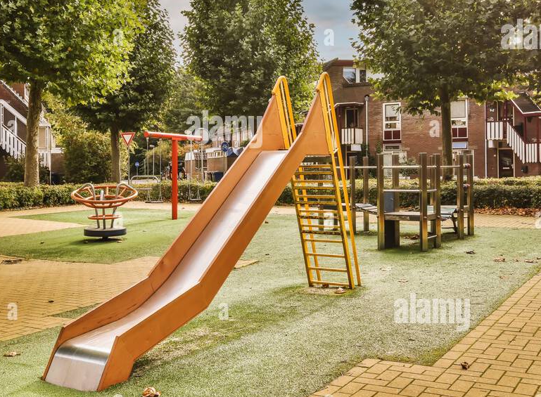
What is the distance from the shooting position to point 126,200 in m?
13.2

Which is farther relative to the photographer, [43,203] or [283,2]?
[283,2]

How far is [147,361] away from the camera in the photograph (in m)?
5.16

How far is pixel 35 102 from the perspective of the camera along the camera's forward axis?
2199cm

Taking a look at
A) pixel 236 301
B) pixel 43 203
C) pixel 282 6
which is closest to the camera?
pixel 236 301

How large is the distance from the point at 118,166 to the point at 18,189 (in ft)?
22.4

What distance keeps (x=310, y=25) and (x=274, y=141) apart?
2807 cm

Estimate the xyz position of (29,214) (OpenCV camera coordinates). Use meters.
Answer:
(-8.60, 0.58, 20.32)

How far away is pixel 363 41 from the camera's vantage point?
24.5 metres

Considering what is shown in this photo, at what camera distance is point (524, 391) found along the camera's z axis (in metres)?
4.48

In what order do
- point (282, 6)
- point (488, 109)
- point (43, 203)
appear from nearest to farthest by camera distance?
1. point (43, 203)
2. point (282, 6)
3. point (488, 109)

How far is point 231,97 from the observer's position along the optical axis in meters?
30.1

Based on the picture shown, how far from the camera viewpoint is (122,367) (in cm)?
458

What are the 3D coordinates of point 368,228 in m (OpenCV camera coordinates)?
(2.42, 0.73, 14.86)

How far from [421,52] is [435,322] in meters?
16.3

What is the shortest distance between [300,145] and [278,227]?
30.1 ft

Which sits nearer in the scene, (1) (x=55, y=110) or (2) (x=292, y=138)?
(2) (x=292, y=138)

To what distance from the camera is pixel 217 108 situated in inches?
1204

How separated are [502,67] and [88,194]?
577 inches

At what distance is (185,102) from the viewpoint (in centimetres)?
7177

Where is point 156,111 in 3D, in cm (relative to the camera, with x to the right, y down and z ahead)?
(-574, -439, 2885)

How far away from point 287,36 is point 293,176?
85.8 feet
